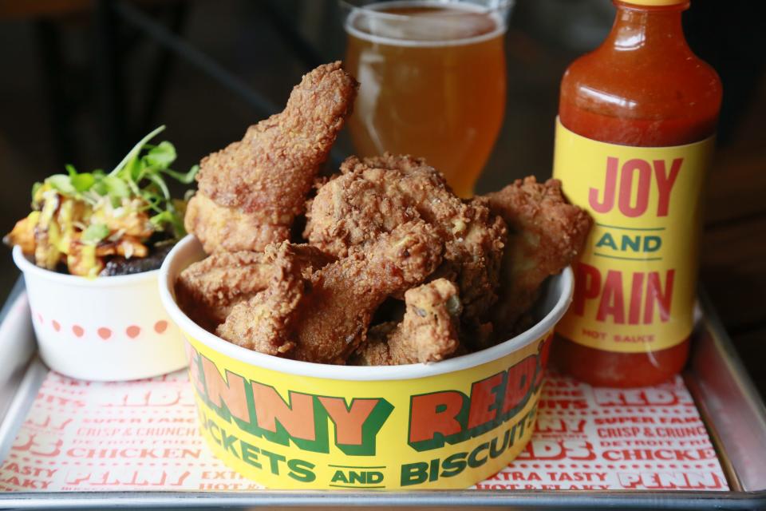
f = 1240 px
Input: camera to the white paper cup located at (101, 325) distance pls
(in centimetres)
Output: 61.1 cm
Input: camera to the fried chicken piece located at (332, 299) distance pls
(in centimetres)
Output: 53.0 cm
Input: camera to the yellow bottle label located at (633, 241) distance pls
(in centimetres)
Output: 59.1 cm
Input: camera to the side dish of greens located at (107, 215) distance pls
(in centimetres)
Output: 62.0 cm
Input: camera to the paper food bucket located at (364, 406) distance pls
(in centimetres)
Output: 52.2 cm
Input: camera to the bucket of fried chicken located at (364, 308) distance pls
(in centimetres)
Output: 53.3 cm
